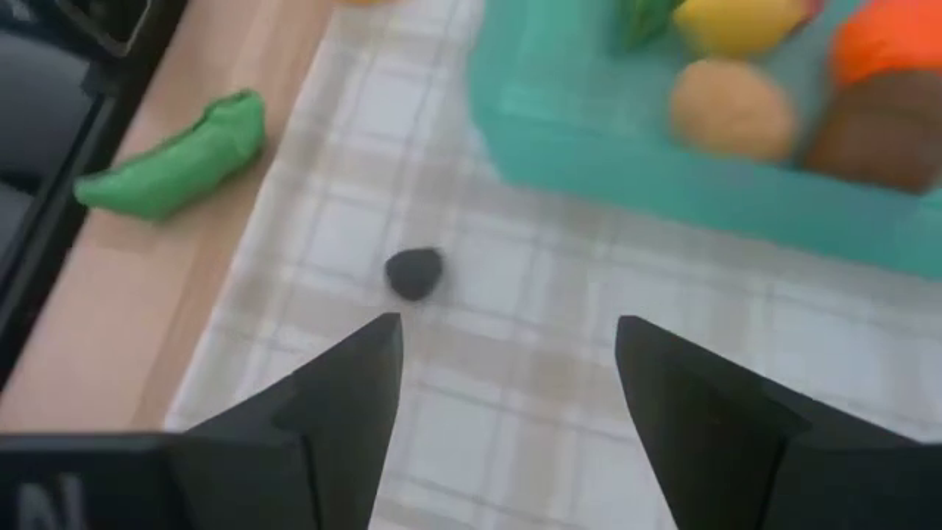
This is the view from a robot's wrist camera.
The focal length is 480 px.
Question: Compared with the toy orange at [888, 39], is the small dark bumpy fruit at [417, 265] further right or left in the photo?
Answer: Left.

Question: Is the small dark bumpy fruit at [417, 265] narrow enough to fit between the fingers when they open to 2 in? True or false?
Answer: True.

